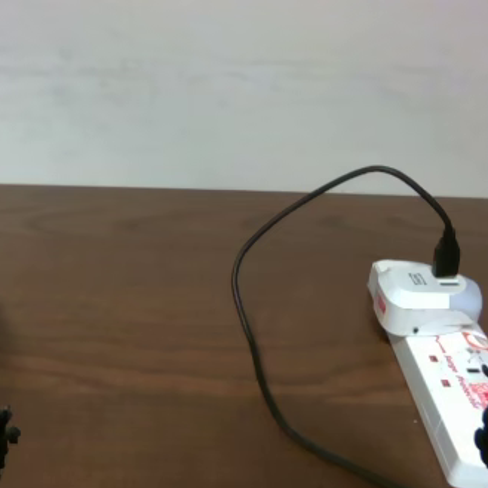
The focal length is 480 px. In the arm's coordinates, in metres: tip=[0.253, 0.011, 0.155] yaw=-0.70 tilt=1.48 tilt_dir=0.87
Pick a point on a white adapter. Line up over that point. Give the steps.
White adapter: pixel (427, 306)
Where the gripper would land: below the picture
Gap right in the picture ≈ 0.135 m
Gap up in the picture ≈ 0.208 m
Picture right, in the arm's axes = (cos(yaw), sin(yaw)) = (cos(-0.70), sin(-0.70)) = (0.765, -0.644)
Picture up, in the arm's axes = (-sin(yaw), cos(yaw)) = (0.644, 0.765)
Move = gap right × picture right + gap up × picture up = 0.135 × (0.765, -0.644) + 0.208 × (0.644, 0.765) = (0.237, 0.072) m
New position = tip + move = (0.253, 0.011) + (0.237, 0.072) = (0.490, 0.083) m
Distance to move = √(0.237² + 0.072²) = 0.248 m
Lined up before the move (within 0.02 m)? 0.248 ≥ 0.02, so no
